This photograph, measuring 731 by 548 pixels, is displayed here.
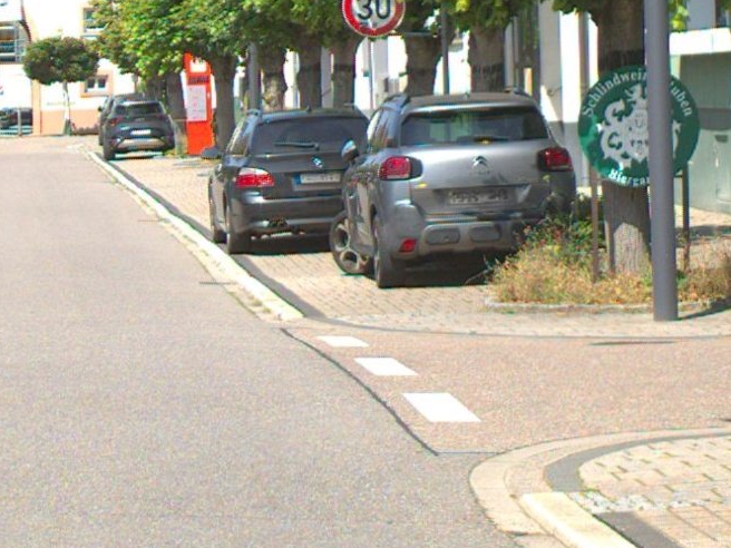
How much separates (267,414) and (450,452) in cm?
191

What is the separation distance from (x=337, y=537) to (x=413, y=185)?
18304 millimetres

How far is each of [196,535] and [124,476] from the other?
1995mm

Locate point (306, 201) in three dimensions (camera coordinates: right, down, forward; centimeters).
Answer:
(-60, -74, 3920)

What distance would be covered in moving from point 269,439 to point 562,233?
475 inches

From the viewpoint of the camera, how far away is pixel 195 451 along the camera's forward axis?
16.9m

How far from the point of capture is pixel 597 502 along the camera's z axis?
15.0 m

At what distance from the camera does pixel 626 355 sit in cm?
2304

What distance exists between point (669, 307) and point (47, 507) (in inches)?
527

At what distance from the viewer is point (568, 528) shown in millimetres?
14665

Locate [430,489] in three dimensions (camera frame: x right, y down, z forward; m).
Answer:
(0.26, 0.87, 15.60)

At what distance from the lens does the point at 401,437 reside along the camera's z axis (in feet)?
58.0

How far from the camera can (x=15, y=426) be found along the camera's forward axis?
59.2 feet

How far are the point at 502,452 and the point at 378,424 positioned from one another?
1491mm

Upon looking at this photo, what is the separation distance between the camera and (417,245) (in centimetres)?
3183

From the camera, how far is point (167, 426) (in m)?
18.0

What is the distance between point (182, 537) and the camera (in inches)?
547

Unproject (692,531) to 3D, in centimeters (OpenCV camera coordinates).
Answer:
(119, 93, 1406)
